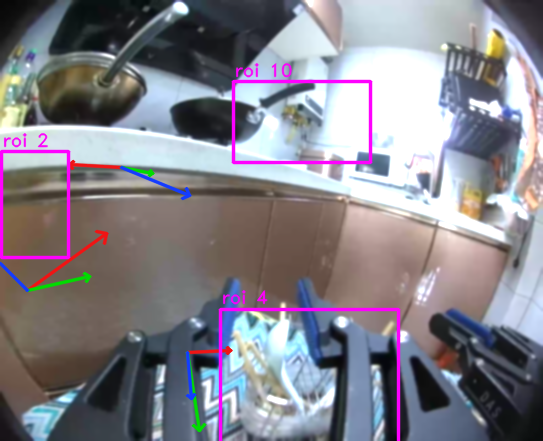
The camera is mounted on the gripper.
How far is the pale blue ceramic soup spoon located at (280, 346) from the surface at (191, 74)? Approx. 97.2 centimetres.
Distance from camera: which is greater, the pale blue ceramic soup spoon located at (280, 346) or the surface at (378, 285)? The surface at (378, 285).
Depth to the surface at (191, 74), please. Approx. 66.6 centimetres.
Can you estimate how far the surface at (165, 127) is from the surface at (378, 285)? Approx. 118.4 centimetres.
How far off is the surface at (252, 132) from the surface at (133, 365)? Approx. 67.2 centimetres.
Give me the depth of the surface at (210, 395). Approx. 22.3 centimetres.
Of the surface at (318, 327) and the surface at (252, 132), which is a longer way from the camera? The surface at (252, 132).
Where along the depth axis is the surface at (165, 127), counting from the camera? Approx. 71.3 centimetres.
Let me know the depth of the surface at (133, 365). Approx. 5.1 centimetres.
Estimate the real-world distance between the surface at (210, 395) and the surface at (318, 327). Approx. 27.1 centimetres.
